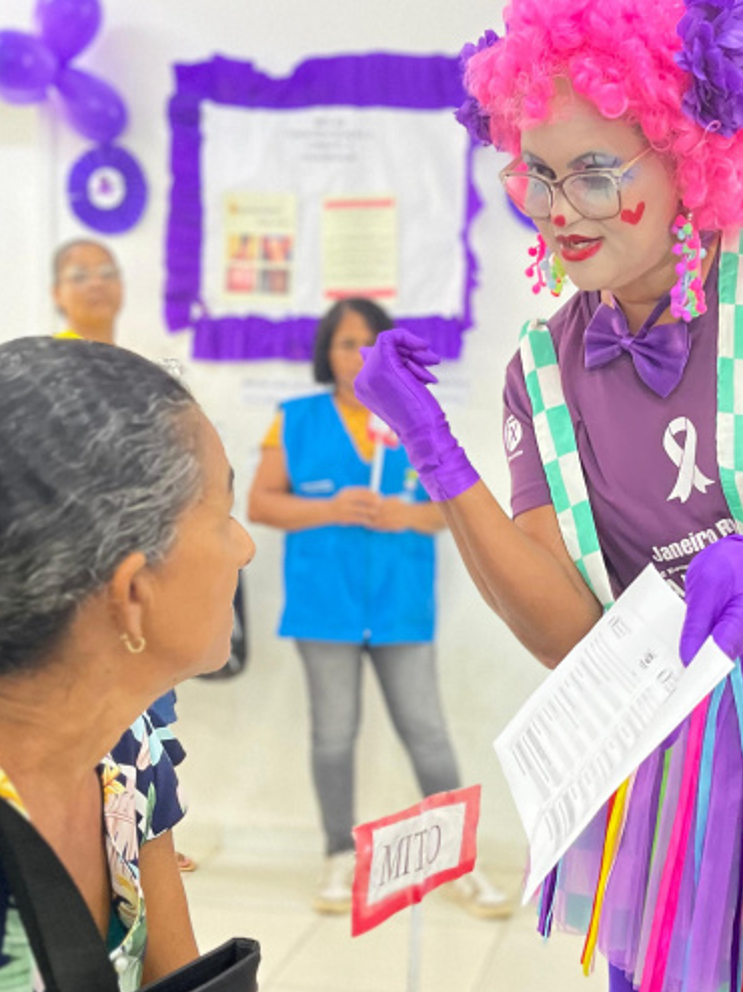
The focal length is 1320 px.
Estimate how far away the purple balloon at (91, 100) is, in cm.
353.2
